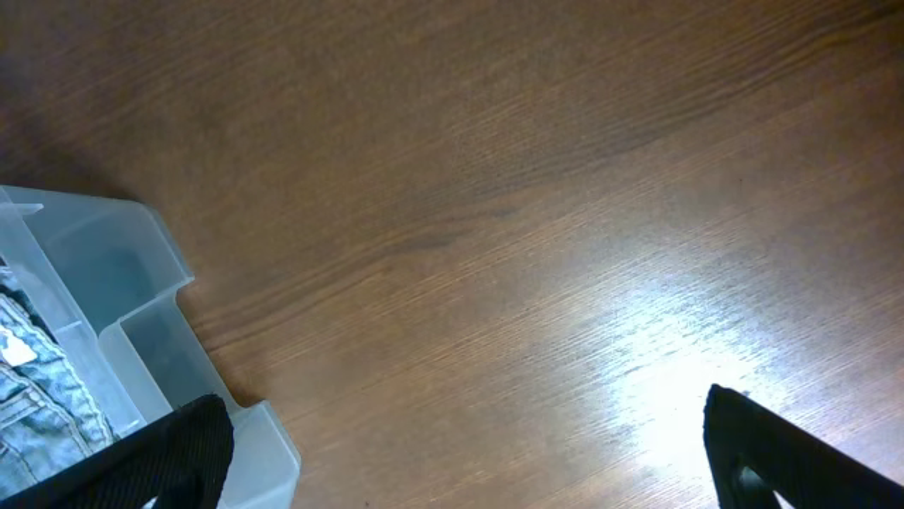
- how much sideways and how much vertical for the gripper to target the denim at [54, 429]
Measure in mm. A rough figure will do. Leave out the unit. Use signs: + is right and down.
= [-207, 112]
